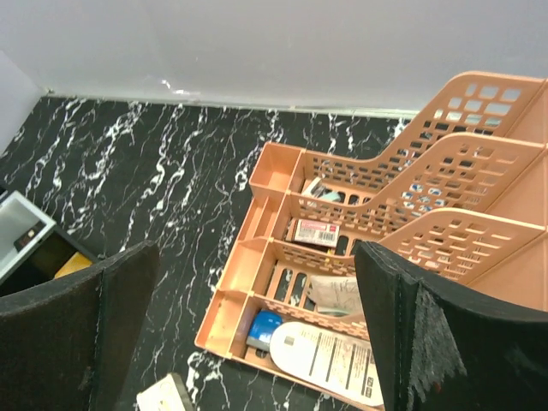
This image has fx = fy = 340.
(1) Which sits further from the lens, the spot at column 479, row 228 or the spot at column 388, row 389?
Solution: spot at column 479, row 228
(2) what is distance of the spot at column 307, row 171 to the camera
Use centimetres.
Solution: 58.2
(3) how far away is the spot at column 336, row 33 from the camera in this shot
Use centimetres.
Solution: 55.9
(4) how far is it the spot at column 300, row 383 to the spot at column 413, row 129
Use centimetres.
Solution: 35.2
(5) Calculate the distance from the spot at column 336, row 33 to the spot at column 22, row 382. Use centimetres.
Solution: 61.1
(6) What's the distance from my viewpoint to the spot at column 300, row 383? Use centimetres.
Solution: 43.4
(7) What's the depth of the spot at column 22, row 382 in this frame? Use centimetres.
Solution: 6.6
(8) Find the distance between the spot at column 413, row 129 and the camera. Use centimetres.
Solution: 41.1
